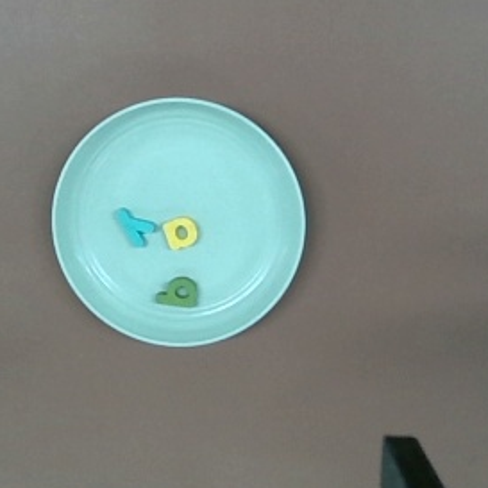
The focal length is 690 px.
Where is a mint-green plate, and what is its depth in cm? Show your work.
Location: (167, 159)
Endpoints: (52, 222), (304, 222)
Size in the image = 304 − 52 = 252 px
True size ≈ 19.8 cm
Distance = focal length × true size ÷ size in the image = 690 × 19.8 ÷ 252 = 54.2 cm
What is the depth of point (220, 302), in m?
0.57
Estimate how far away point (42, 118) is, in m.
0.56
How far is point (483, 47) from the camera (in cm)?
53.2
